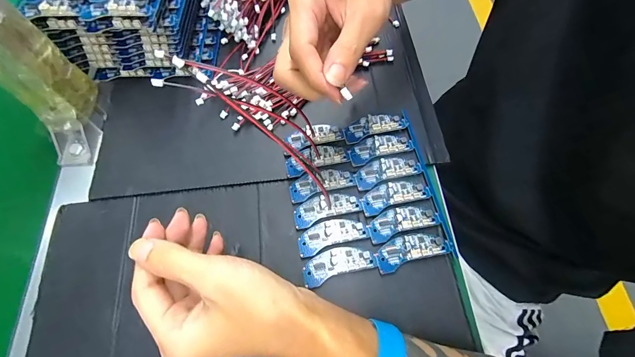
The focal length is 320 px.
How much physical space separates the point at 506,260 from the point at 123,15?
0.51 m

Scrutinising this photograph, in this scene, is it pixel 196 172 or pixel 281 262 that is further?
pixel 196 172

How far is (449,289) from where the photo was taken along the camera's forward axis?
275 millimetres

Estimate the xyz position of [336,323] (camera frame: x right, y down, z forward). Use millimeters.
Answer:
(11, 85, 189)

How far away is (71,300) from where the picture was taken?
276 mm

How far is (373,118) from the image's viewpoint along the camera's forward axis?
1.112 ft

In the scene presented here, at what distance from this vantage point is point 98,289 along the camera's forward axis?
27.9 centimetres

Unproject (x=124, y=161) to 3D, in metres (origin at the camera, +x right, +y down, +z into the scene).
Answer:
(-0.202, -0.018, 0.336)

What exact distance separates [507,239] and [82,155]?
0.50 metres

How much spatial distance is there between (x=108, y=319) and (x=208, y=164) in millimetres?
160

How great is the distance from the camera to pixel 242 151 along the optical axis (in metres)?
0.34

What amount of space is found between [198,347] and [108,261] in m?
0.16

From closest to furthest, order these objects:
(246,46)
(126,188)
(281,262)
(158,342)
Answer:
(158,342), (281,262), (126,188), (246,46)

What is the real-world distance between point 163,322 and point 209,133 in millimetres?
215

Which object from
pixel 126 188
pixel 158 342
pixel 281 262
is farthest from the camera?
pixel 126 188

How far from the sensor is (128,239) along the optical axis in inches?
11.72

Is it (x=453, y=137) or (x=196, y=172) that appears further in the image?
(x=453, y=137)

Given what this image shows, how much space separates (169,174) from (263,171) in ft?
0.32

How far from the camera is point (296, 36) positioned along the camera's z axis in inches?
8.21

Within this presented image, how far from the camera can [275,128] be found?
13.87 inches

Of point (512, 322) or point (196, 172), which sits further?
point (512, 322)

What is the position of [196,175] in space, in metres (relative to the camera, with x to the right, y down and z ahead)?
(-0.124, -0.003, 0.329)

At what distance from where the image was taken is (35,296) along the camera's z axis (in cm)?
28.1
